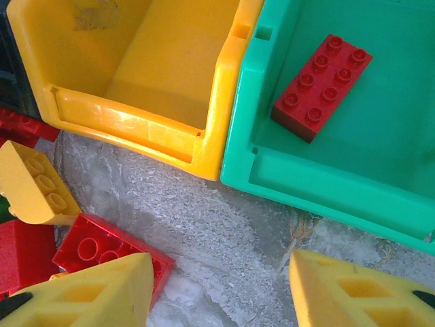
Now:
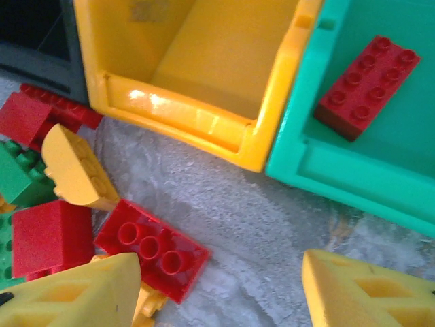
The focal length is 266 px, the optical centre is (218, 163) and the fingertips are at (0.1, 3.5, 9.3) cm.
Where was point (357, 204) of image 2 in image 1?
[314, 209]
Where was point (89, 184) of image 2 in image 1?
[44, 201]
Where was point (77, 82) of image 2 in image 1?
[25, 96]
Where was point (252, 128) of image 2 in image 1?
[201, 139]
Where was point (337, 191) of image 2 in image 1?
[292, 197]
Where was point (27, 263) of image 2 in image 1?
out of view
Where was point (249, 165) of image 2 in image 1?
[204, 175]
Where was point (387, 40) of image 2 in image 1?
[338, 39]
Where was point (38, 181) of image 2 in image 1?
out of view
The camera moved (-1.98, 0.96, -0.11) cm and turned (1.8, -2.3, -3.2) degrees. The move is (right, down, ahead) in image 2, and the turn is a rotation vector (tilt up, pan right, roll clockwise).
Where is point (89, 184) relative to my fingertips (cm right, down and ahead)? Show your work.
Match in image 1: (44, 201)
Lens distortion: small
Without the rotation = (44, 201) rotated by (-1.8, 2.3, 3.2) degrees = (56, 199)
Shift in x = 56 - 89 = -33 px
Pixels from centre = 56 - 218 = -162 px
Depth = (focal length * move right - pixels from centre * move ahead) / shift = (266 * (-1.98) - (-162) * (-0.11)) / (-33) = (-526.68 - 17.82) / (-33) = -544.5 / (-33) = 16.5 cm
Right of the camera = (x - centre x) * depth / focal length = (89 - 218) * 16.5 / 266 = -8.0 cm
Down from the camera = (y - centre y) * depth / focal length = (184 - 163) * 16.5 / 266 = 1.3 cm
From the fingertips = (right, down, depth) - fingertips = (-8.0, 1.3, 16.5) - (0.1, 3.5, 9.3) = (-8.1, -2.2, 7.2) cm
Would closing now pinch that exact spot? no
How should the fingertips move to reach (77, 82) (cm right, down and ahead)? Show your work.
Match in image 1: (25, 96)
Lens distortion: small
Without the rotation = (25, 96) rotated by (-1.8, 2.3, 3.2) degrees = (46, 97)
Shift in x = 46 - 77 = -31 px
Pixels from centre = 46 - 218 = -172 px
Depth = (focal length * move right - pixels from centre * move ahead) / shift = (266 * (-1.98) - (-172) * (-0.11)) / (-31) = (-526.68 - 18.92) / (-31) = -545.6 / (-31) = 17.6 cm
Right of the camera = (x - centre x) * depth / focal length = (77 - 218) * 17.6 / 266 = -9.3 cm
Down from the camera = (y - centre y) * depth / focal length = (82 - 163) * 17.6 / 266 = -5.4 cm
From the fingertips = (right, down, depth) - fingertips = (-9.3, -5.4, 17.6) - (0.1, 3.5, 9.3) = (-9.4, -8.9, 8.3) cm
Would closing now pinch that exact spot? no
